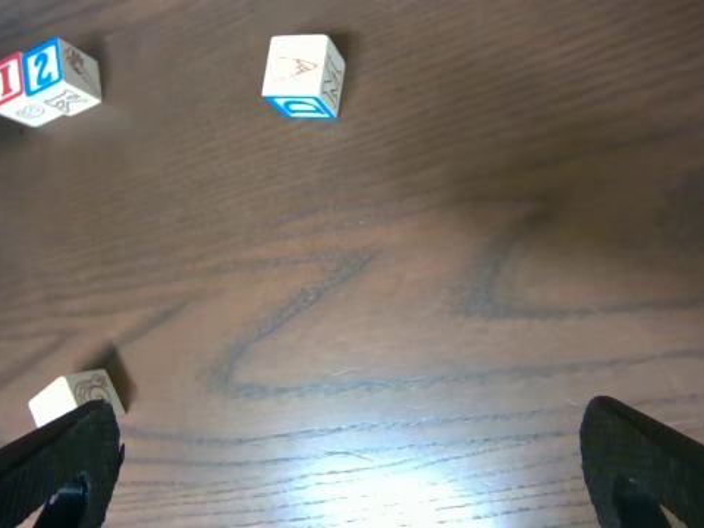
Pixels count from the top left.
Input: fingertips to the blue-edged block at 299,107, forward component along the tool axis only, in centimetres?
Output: about 17.6 cm
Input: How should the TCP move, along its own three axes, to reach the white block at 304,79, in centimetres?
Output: left 1.9 cm, up 5.6 cm, forward 16.7 cm
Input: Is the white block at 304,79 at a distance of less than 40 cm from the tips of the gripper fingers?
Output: yes
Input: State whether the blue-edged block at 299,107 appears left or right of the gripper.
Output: left
